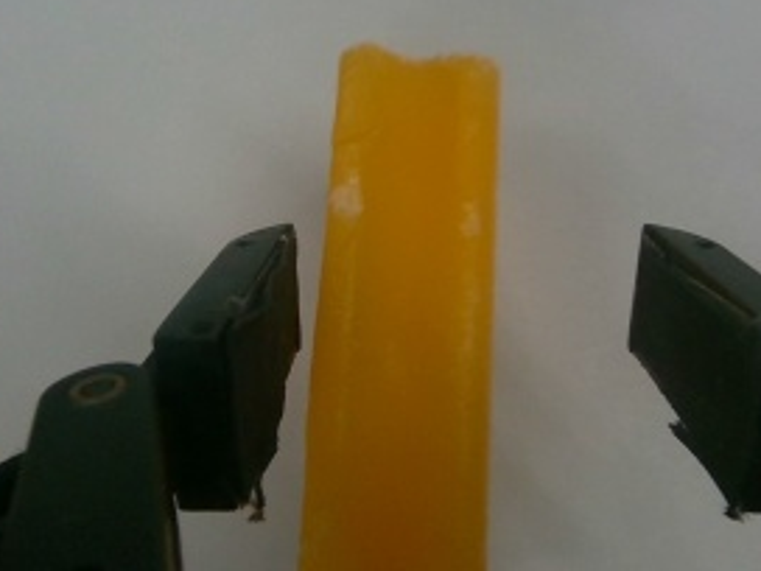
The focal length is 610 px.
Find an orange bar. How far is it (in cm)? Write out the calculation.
Location: (393, 516)
Edge pixels: (318, 307), (492, 312)
Size in pixels = sqrt((492 - 318)**2 + (312 - 307)**2) = 174 px
Real size ~ 2.8 cm
Distance = focal length * real size / size in pixels = 610 * 2.8 / 174 = 9.8 cm
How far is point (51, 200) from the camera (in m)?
0.165
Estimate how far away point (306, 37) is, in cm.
17.7
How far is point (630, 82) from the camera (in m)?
0.176
